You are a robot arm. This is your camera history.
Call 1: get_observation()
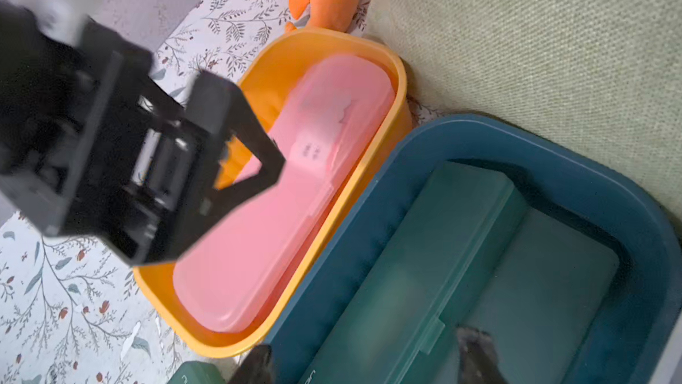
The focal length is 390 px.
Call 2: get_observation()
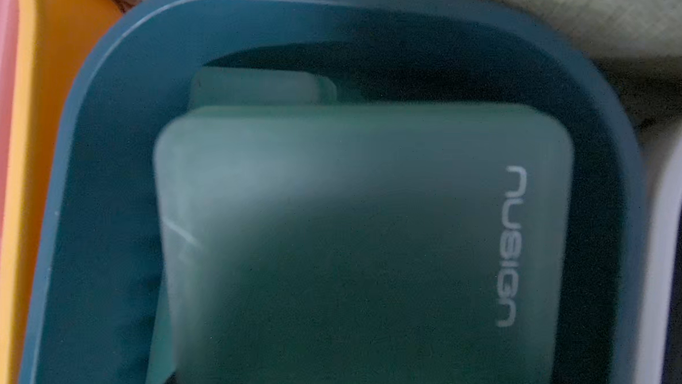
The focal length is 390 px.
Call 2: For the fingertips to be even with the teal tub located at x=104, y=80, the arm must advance 0.06 m.
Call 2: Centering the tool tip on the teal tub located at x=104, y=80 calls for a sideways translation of 0.08 m to the left.
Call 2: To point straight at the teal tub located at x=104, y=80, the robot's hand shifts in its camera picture up.
